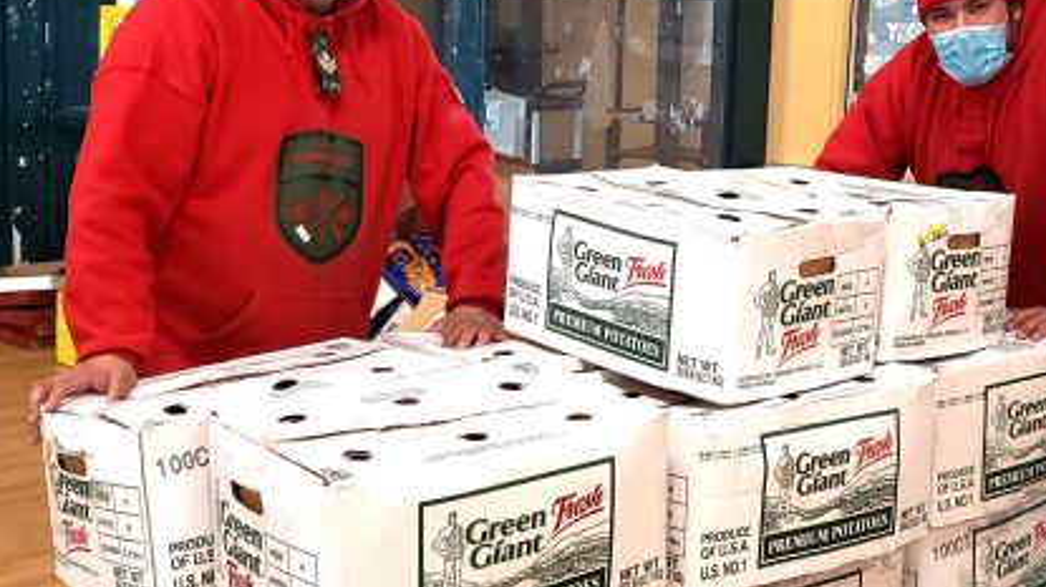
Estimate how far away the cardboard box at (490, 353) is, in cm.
202.1
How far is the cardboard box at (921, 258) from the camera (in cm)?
210.2
